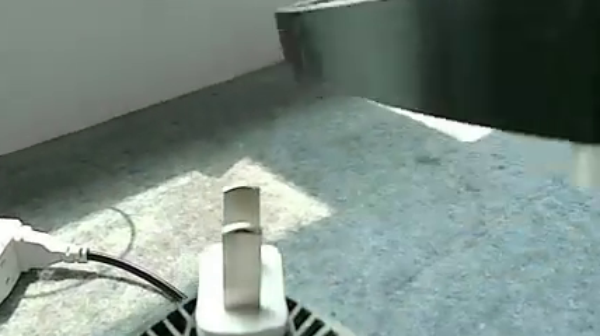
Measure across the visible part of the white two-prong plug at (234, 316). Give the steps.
True size ≈ 1.7 cm
Endpoints: (195, 316), (286, 316)
Size in pixels = 286 − 195 = 91 px
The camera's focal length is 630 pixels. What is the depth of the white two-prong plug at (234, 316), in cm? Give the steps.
Distance = focal length × true size / size in pixels = 630 × 1.7 / 91 = 11.8 cm
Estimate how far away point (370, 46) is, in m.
0.094
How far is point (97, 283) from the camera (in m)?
0.338
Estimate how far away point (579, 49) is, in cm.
7.1
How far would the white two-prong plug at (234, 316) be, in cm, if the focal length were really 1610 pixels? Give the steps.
Distance = focal length × true size / size in pixels = 1610 × 1.7 / 91 = 30.1 cm
